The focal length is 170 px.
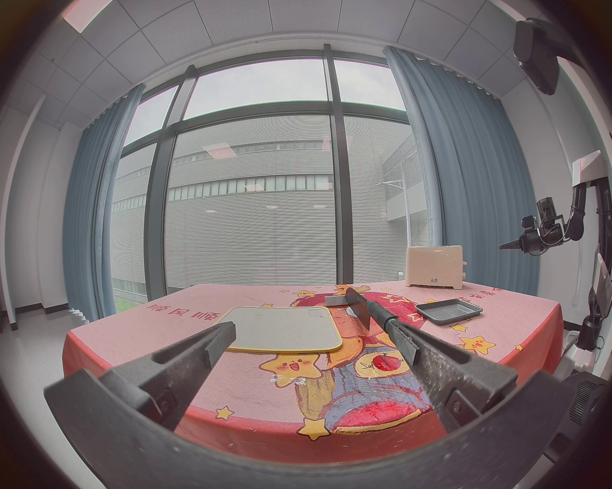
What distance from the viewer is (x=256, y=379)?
0.171 m

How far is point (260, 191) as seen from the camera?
3.625 feet

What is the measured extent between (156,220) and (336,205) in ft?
4.586

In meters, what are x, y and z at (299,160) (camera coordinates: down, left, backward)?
(-0.577, 0.041, -1.107)

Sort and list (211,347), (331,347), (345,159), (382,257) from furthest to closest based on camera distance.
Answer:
(382,257) → (345,159) → (331,347) → (211,347)

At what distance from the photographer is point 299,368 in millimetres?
196

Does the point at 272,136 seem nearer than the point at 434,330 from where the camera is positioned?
No

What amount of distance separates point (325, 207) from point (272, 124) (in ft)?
2.571

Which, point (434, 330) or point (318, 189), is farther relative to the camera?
point (318, 189)

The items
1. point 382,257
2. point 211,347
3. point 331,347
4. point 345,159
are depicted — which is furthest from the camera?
point 382,257

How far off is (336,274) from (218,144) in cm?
134.9

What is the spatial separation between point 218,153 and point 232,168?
0.660ft

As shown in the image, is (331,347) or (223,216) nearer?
(331,347)

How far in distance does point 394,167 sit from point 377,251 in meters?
0.642

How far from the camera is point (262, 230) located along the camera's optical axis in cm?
109.8

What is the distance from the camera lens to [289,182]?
3.620ft

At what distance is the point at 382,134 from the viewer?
1.092m

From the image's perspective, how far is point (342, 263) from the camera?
96.8 cm

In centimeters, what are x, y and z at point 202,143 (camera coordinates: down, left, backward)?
(-82.3, 86.5, -112.8)

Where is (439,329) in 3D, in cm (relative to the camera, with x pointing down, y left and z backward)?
(17.2, -26.1, -24.8)

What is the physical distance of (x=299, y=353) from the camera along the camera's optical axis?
0.229 metres

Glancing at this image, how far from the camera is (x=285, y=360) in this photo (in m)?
0.213

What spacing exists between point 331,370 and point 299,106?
4.947 feet
